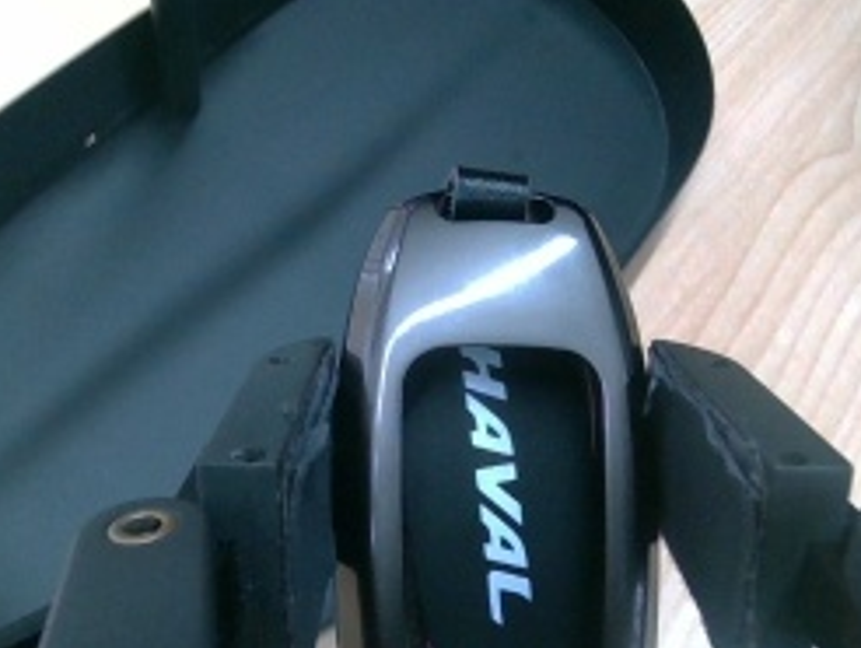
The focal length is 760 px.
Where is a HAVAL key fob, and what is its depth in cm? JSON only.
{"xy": [498, 576], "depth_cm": 9.0}
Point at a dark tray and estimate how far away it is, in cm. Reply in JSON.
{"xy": [127, 239], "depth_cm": 22.1}
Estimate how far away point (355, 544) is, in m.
0.092
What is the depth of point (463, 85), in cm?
26.8
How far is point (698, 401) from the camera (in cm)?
8.7
